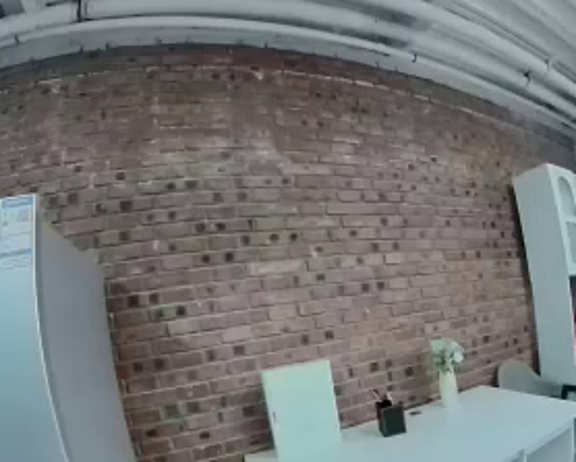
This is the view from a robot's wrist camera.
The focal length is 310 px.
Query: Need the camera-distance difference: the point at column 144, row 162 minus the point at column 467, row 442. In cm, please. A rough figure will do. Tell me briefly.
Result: 51 cm behind.
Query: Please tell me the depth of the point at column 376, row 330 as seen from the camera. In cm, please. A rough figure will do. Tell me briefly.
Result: Around 126 cm.
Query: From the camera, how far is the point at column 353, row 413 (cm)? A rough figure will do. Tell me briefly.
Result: Depth: 112 cm.
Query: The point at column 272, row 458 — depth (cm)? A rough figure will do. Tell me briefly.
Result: Approximately 91 cm.
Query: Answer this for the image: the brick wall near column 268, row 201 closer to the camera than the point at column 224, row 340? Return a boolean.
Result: false
